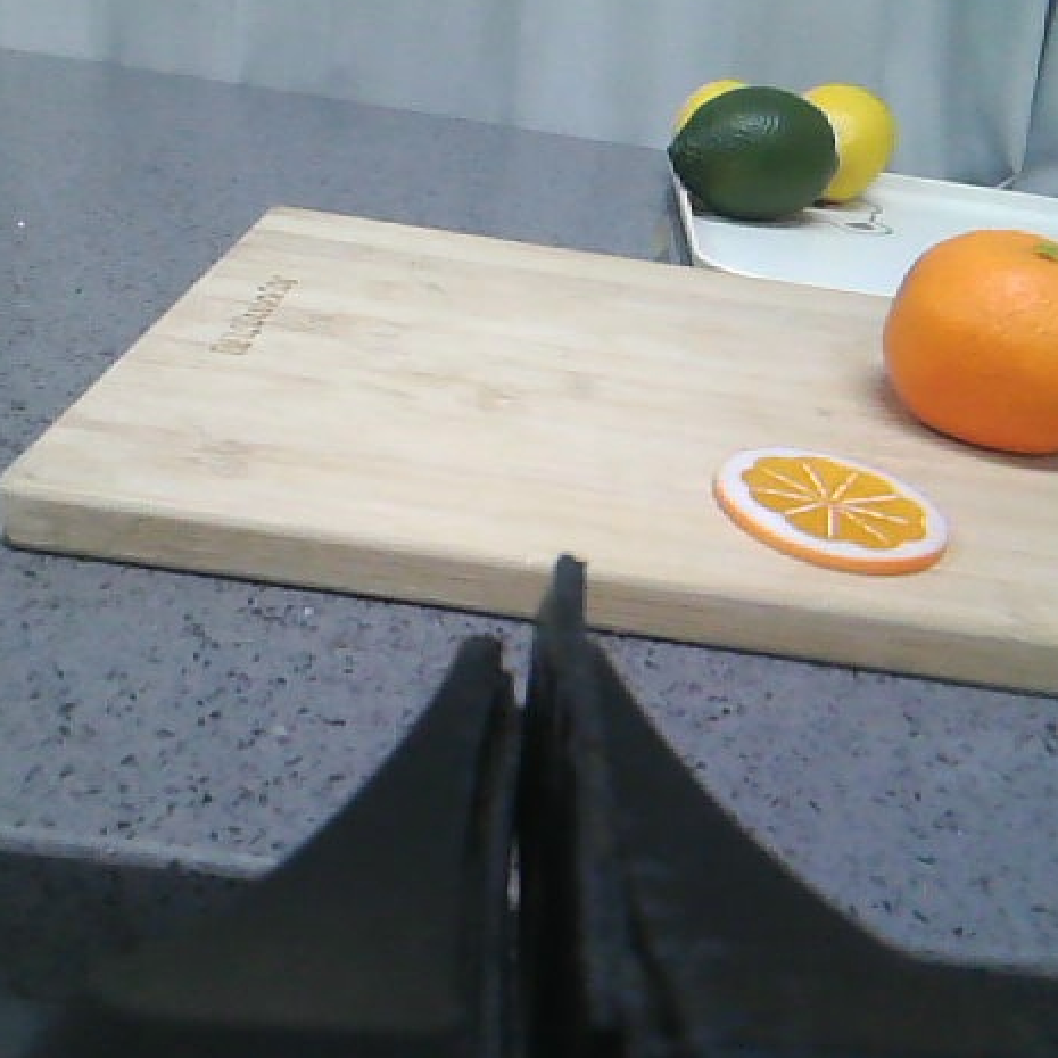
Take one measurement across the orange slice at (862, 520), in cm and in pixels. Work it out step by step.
True size ≈ 5.7 cm
Opposite edges: (718, 477), (944, 545)
Size in pixels = √((944 - 718)² + (545 - 477)²) = 236 px
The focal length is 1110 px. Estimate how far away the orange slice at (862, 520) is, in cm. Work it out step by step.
Depth = focal length × true size / size in pixels = 1110 × 5.7 / 236 = 26.8 cm
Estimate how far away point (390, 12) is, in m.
0.729
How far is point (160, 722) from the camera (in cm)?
21.2
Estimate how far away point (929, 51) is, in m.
0.737
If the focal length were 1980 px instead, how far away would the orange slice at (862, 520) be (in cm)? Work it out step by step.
Depth = focal length × true size / size in pixels = 1980 × 5.7 / 236 = 47.8 cm
